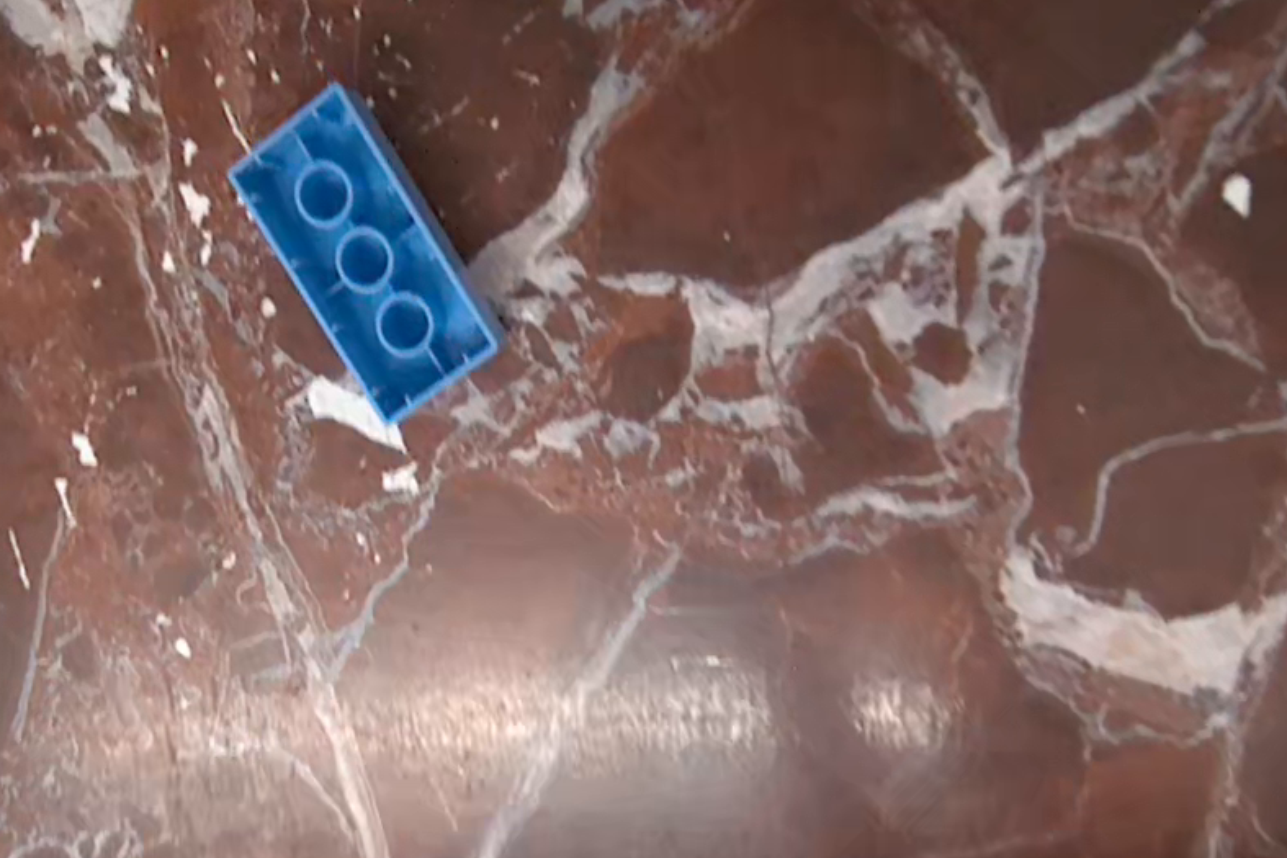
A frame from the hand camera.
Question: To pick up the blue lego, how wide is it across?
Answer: It's about 1.3 in across.

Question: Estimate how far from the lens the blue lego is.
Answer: It's about 9.7 in away.

